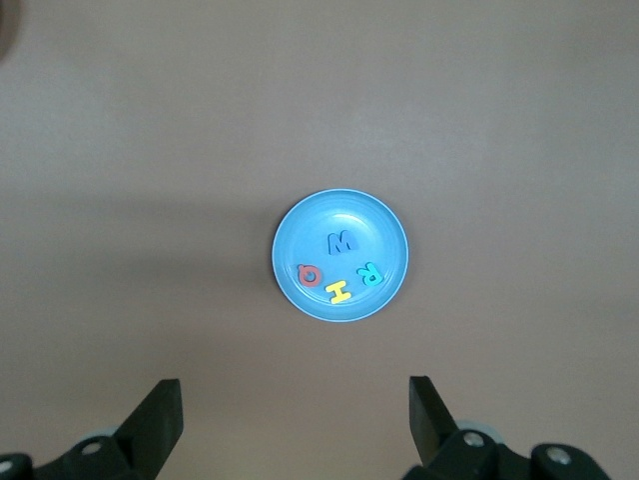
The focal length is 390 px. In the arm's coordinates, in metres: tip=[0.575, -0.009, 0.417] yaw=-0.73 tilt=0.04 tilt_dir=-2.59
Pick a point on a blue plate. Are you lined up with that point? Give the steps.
Blue plate: at (301, 235)
Where the gripper would land: (315, 238)
Gap right in the picture ≈ -0.020 m
Gap up in the picture ≈ 0.004 m
Picture right, in the arm's axes = (cos(yaw), sin(yaw)) = (cos(-0.73), sin(-0.73)) = (0.745, -0.667)
Picture up, in the arm's axes = (-sin(yaw), cos(yaw)) = (0.667, 0.745)
Move = gap right × picture right + gap up × picture up = -0.020 × (0.745, -0.667) + 0.004 × (0.667, 0.745) = (-0.012, 0.016) m
Goal = tip + move = (0.575, -0.009) + (-0.012, 0.016) = (0.563, 0.007) m
Distance to move = √((-0.012)² + 0.016²) = 0.02000 m
Lined up (within 0.02 m)? 0.02000 ≥ 0.02, so no
